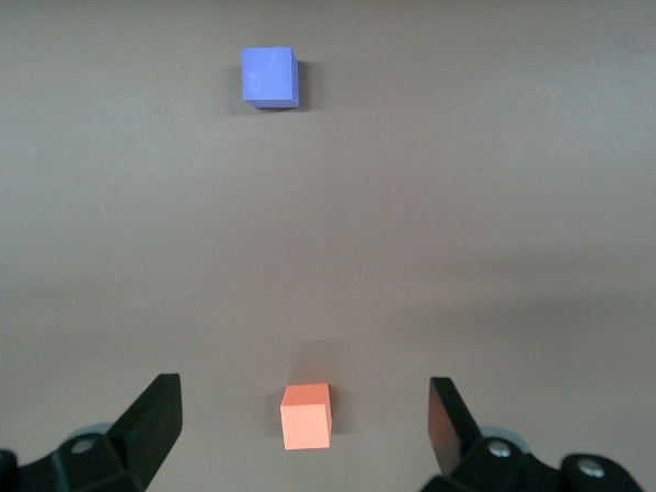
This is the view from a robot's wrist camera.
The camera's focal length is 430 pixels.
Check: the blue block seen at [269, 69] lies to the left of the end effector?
Yes
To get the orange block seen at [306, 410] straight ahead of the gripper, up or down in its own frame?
Down
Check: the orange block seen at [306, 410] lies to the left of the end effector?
Yes
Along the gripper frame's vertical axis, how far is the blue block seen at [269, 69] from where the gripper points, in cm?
21.0 cm up
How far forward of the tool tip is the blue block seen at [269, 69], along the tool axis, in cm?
36.3 cm
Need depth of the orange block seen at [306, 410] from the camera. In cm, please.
56.3 cm
